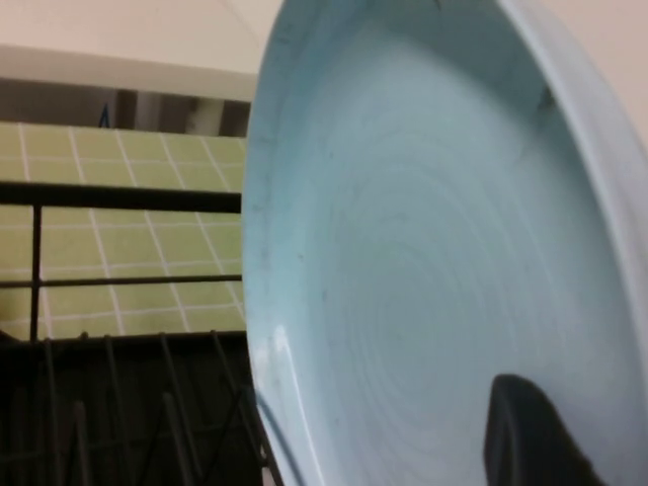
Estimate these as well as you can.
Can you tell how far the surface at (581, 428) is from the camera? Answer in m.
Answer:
I'd say 0.114m.
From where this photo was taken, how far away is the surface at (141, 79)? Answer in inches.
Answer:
That's 25.0in.
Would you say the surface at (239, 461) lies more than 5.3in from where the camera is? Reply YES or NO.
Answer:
YES
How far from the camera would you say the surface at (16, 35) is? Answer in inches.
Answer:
Close to 23.1in.
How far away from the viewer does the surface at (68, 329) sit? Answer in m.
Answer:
0.367m.
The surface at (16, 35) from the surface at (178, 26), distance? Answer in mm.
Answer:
Roughly 197mm in a straight line.
